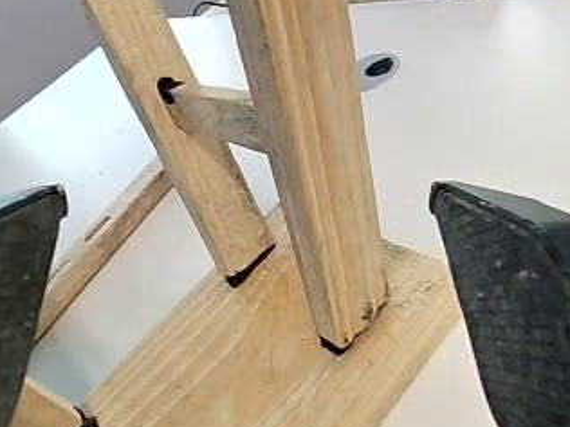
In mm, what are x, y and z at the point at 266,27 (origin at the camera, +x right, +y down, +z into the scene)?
(-6, -56, 162)

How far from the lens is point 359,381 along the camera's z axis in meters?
0.253

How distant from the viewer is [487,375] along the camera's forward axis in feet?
0.297

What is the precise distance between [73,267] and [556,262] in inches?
16.13

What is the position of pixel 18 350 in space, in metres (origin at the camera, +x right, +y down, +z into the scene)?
(-0.041, 0.021, 0.082)

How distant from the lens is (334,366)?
0.858 feet

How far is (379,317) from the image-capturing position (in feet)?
0.882

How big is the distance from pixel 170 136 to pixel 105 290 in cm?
18.5

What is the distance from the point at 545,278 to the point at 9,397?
2.96 inches

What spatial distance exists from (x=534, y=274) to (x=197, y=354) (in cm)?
25.5

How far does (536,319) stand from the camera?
0.237 ft

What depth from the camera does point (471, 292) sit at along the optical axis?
0.305ft

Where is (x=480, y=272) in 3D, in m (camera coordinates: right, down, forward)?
(0.030, 0.009, 0.089)

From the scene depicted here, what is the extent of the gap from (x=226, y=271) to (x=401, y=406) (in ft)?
0.411

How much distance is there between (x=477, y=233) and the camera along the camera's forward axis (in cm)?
8.9

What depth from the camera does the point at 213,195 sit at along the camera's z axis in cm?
29.9

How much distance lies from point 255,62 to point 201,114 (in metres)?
0.083

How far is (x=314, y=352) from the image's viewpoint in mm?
271
